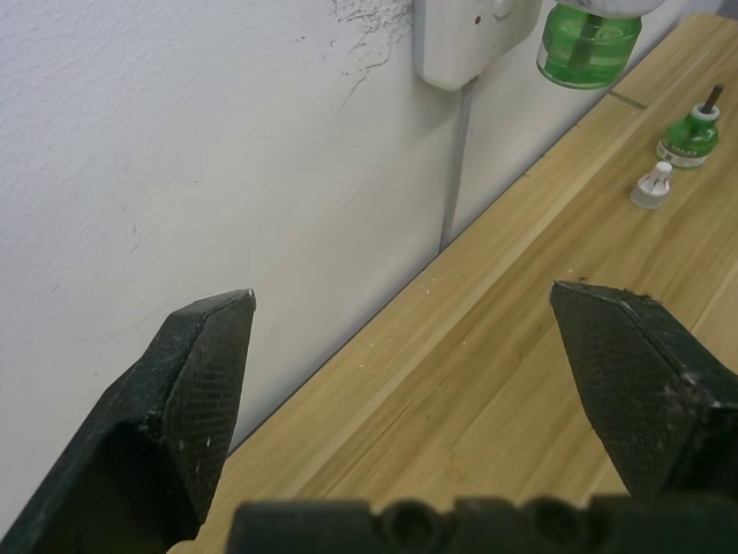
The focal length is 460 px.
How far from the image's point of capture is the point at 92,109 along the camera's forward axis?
0.149 m

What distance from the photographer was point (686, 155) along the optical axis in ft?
1.385

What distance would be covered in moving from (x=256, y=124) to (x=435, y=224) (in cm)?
21.0

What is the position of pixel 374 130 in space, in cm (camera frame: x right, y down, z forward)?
(0.3, -8.0, 25.9)

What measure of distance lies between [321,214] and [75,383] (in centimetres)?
14.6

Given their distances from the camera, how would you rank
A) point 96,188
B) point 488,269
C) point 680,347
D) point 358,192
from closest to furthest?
point 680,347
point 96,188
point 358,192
point 488,269

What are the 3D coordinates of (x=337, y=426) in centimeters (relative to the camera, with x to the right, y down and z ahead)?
(-2.2, 10.7, 32.0)

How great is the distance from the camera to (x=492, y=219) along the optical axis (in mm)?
415

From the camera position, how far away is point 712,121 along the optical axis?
1.321ft

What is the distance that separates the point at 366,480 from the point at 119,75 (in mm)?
260

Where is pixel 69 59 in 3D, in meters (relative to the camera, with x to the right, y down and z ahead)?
(-0.091, -0.065, 0.138)

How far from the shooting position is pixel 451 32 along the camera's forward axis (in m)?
0.223

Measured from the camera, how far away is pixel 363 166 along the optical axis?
26.9cm

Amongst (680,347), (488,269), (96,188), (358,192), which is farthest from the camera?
(488,269)

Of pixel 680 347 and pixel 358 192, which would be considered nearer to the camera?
pixel 680 347

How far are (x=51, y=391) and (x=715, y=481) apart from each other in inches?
8.93

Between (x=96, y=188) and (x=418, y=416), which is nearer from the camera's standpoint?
(x=96, y=188)

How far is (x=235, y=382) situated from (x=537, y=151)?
43.9 centimetres

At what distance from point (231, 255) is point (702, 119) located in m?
0.425

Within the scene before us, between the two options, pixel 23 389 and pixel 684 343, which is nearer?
pixel 684 343

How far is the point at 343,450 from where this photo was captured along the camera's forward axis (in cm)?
31.0

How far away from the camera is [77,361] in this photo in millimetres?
196

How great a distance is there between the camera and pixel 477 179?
1.294 feet
